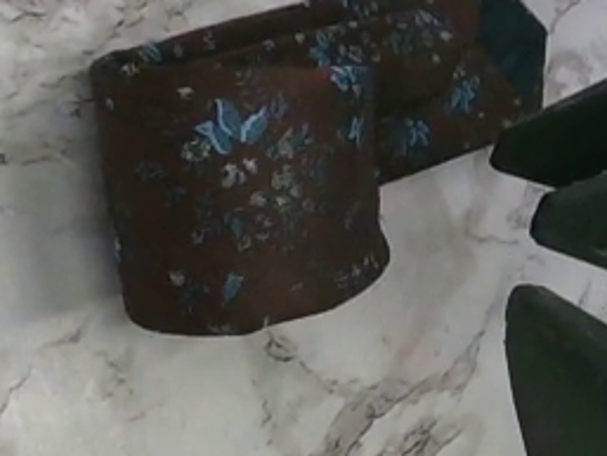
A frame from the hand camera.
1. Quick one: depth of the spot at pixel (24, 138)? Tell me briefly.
The depth of the spot at pixel (24, 138) is 23.6 cm.
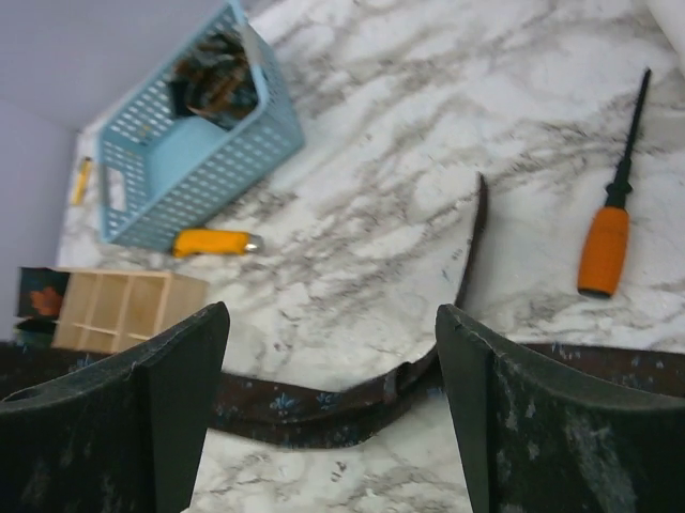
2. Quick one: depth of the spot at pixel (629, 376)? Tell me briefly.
The depth of the spot at pixel (629, 376) is 27.9 cm.
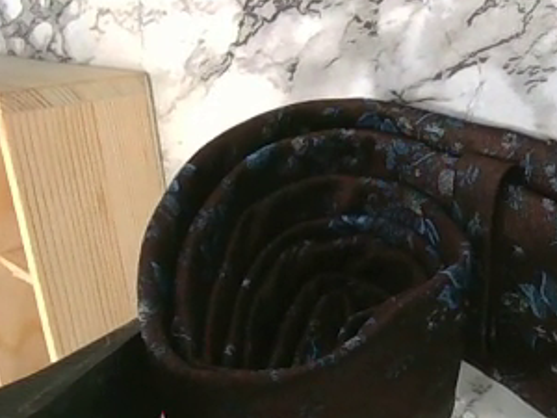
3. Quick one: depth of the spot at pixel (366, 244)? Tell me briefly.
The depth of the spot at pixel (366, 244) is 18.1 cm.
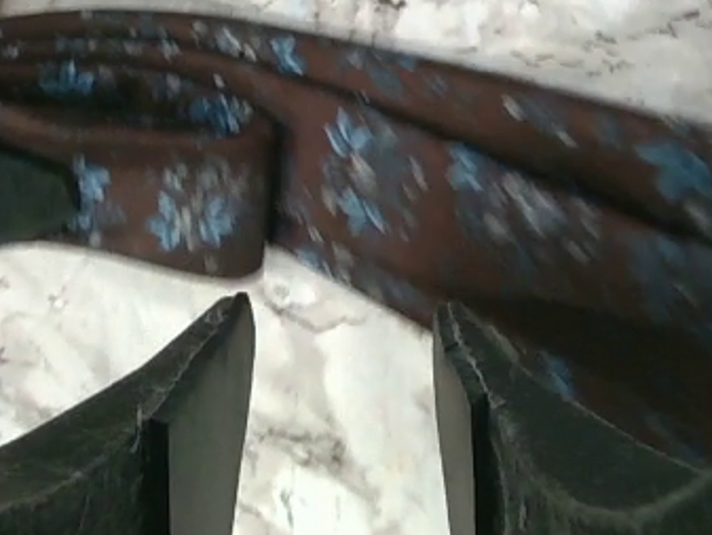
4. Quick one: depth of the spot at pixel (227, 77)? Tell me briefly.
The depth of the spot at pixel (227, 77) is 18.8 cm.
